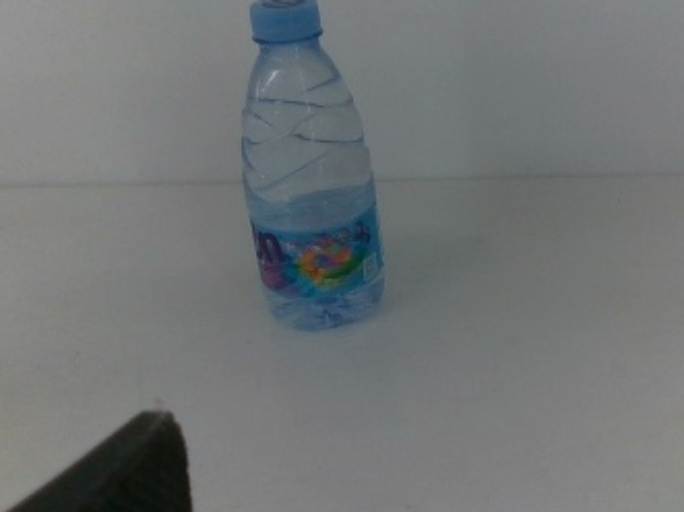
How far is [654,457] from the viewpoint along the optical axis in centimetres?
37.5

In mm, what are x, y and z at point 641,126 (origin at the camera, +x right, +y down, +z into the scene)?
(201, -87, 613)

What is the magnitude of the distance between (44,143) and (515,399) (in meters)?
0.43

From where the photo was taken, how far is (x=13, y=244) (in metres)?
0.62

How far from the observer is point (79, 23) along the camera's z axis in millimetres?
644

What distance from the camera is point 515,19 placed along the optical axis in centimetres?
59.1

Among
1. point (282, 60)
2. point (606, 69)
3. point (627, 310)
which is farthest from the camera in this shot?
point (606, 69)

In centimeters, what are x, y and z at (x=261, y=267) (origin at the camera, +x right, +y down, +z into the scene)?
(-4.1, 0.6, 48.3)

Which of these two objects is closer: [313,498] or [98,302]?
[313,498]

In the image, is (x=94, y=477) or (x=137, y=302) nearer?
(x=94, y=477)

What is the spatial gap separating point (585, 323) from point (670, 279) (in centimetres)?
6.6

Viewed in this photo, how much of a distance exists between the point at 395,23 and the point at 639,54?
6.27 inches

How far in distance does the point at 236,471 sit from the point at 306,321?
0.11 m

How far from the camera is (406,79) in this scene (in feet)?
2.05

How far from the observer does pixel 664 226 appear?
56.0cm

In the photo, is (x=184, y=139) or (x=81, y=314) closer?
(x=81, y=314)

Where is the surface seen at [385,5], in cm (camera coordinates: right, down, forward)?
(2.8, -16.2, 60.1)

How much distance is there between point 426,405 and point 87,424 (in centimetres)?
15.4

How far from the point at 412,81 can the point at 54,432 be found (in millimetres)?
325

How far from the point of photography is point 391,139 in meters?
0.65

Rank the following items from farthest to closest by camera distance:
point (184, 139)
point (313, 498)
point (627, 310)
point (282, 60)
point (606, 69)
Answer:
point (184, 139), point (606, 69), point (627, 310), point (282, 60), point (313, 498)

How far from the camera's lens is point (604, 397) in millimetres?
413

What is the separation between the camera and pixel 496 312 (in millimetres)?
487
